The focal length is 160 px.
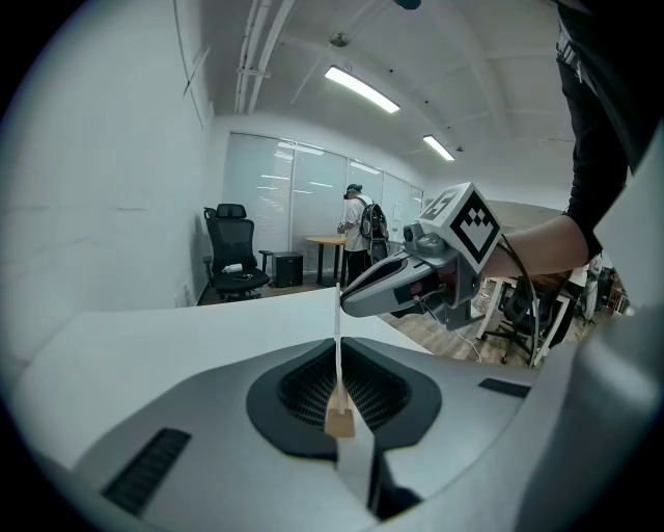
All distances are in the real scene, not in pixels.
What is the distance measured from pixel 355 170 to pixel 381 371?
3.42m

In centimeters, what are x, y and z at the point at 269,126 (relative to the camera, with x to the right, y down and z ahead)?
(-100.4, -214.1, 186.4)

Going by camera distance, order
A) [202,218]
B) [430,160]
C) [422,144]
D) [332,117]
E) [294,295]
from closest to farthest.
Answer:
[294,295] < [202,218] < [332,117] < [422,144] < [430,160]

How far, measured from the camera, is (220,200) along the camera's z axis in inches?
72.65

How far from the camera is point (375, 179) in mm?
3179

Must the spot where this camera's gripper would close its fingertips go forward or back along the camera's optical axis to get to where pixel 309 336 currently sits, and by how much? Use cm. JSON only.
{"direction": "forward", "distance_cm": 23.7}

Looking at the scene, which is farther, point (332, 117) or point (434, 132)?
point (434, 132)

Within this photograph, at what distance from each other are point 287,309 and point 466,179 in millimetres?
5348

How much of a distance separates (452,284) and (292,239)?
8.583 ft

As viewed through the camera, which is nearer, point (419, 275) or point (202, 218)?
point (419, 275)

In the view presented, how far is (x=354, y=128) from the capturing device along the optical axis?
256.4cm

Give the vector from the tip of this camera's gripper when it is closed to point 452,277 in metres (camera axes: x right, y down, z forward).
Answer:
(0.107, -0.041, 0.022)

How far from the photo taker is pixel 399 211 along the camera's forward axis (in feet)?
12.71

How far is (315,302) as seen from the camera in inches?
19.39

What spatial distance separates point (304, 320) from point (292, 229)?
2336 millimetres

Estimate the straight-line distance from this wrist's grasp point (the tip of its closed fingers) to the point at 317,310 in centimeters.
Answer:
36.2

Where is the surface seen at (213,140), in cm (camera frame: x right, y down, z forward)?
(-167.5, -171.8, 151.5)

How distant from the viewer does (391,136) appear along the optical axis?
3.06 metres

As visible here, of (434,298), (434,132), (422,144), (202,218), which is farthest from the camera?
(422,144)

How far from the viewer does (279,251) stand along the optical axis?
2.46m

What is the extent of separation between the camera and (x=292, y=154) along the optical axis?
2196 millimetres

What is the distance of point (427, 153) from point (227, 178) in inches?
187.81

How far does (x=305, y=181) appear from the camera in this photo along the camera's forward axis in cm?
243.8

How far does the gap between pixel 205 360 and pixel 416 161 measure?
5.42 m

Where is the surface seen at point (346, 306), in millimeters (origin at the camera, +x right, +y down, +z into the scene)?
(12, 44, 163)

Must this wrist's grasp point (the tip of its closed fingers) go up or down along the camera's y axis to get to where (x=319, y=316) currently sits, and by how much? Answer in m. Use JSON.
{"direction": "down", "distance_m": 0.092}

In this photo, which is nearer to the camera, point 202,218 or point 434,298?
point 434,298
